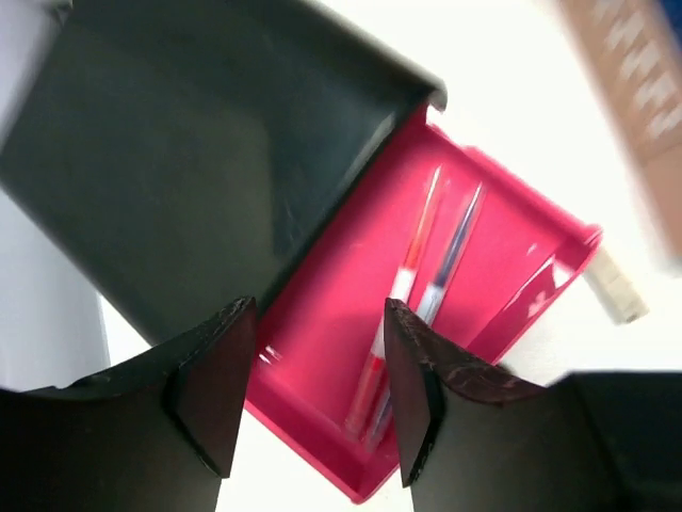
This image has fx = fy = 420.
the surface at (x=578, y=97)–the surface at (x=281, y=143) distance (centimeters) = 24.6
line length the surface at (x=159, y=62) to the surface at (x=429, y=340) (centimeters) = 19.1
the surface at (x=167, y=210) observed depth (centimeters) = 20.6
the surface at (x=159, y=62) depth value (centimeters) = 20.5
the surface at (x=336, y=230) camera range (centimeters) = 23.0
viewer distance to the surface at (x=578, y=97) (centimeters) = 30.6
